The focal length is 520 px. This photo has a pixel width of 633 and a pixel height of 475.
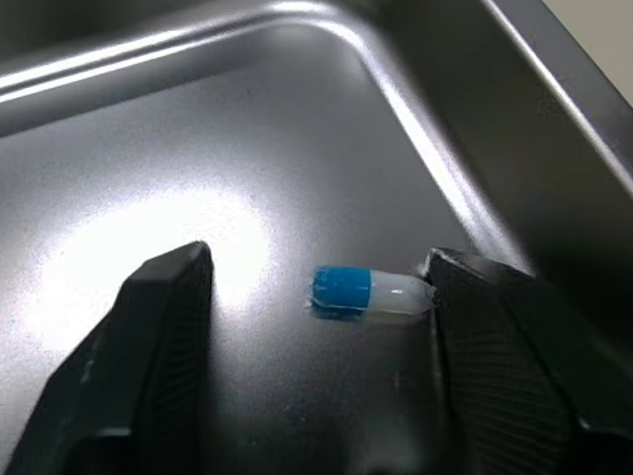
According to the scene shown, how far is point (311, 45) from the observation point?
132 millimetres

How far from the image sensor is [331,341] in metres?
0.103

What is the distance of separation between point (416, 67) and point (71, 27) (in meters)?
0.081

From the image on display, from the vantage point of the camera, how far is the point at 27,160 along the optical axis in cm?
11.3

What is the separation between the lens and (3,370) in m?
0.093

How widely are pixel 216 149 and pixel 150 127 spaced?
0.055 ft

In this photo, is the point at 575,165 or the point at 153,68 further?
the point at 153,68

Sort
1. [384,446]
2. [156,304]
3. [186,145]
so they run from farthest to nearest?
[186,145] > [384,446] > [156,304]

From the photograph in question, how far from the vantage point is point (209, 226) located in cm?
11.0

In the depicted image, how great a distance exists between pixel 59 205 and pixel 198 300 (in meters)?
0.040

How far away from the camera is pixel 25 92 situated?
11.5 cm

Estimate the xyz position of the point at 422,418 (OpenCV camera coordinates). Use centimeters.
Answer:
(2.0, 3.4, 9.9)

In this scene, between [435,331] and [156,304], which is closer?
[156,304]

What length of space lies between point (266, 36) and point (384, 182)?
4.9 centimetres

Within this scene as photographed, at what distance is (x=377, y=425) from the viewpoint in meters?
0.098

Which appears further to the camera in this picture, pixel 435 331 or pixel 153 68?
pixel 153 68

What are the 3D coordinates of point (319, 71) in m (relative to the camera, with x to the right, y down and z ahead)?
(0.001, -0.042, 0.130)

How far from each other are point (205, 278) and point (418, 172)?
0.055 m

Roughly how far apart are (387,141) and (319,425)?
66mm

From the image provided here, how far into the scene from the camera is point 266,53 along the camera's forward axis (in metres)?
0.130

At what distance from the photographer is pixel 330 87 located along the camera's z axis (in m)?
0.129

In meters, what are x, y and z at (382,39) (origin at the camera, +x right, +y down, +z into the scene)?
(0.017, -0.051, 0.132)

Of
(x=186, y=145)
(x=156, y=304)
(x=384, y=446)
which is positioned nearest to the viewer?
(x=156, y=304)
